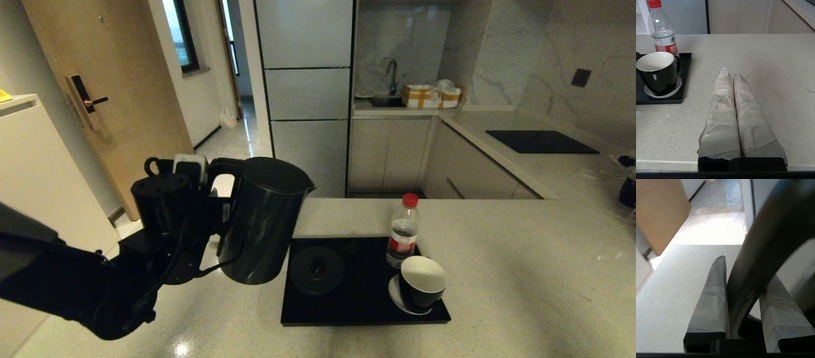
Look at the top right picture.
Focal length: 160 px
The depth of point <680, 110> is 39 centimeters.
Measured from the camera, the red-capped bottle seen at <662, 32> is 45 centimeters away.
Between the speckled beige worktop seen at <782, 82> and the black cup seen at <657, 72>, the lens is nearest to the black cup.
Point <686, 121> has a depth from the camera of 37 centimeters.
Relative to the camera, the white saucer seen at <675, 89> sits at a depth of 43 centimeters.
